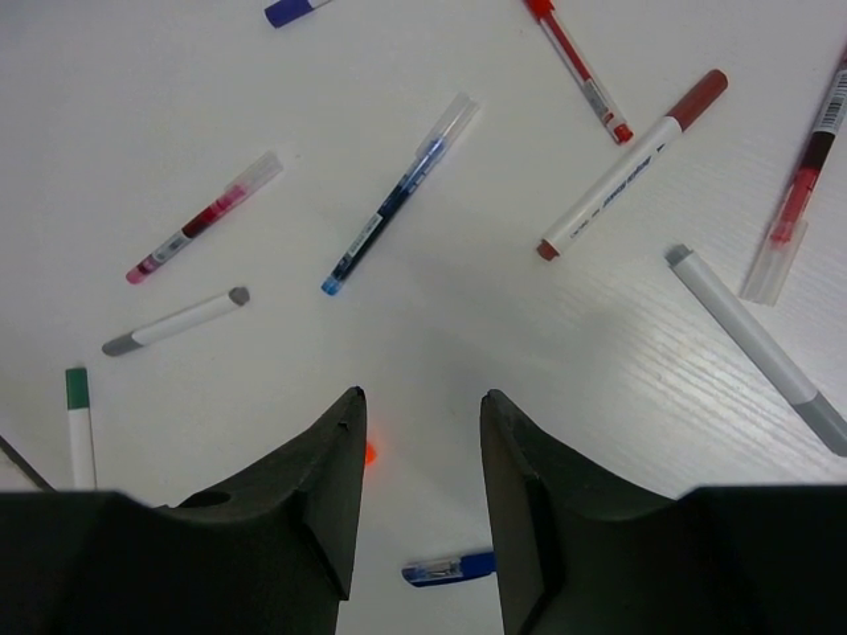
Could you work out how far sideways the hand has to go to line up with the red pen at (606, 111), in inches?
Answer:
Roughly 3.7 inches right for the red pen at (606, 111).
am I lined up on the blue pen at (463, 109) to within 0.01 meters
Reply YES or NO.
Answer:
NO
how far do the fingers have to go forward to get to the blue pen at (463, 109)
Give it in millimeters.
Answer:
I'd say 207 millimeters.
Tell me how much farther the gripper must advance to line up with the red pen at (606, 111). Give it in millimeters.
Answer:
About 178 millimeters along the axis.
